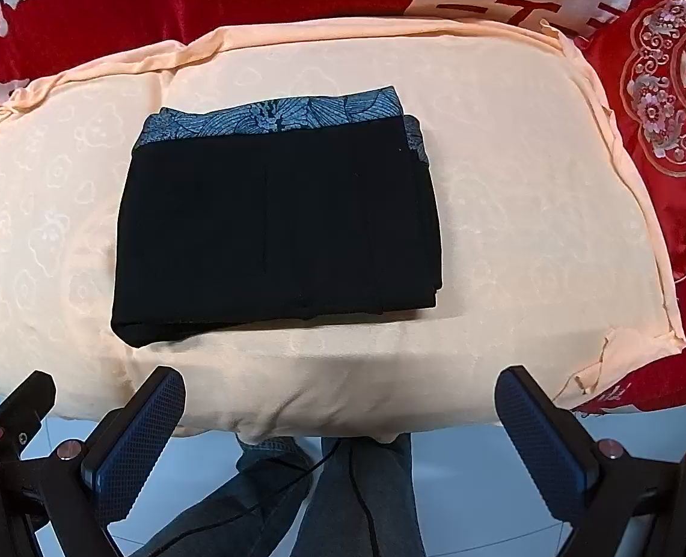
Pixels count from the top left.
deeper object, the surface at [359, 176] vs the surface at [502, 229]:
the surface at [502, 229]
d(the surface at [353, 434], the surface at [390, 380]):
84 millimeters
more distant: the surface at [255, 365] or the surface at [472, 530]:
the surface at [472, 530]
the surface at [400, 94] z-depth:
384 millimeters
the surface at [390, 380] depth:
337 millimeters
distance from camera to the surface at [353, 434]:
370 millimeters
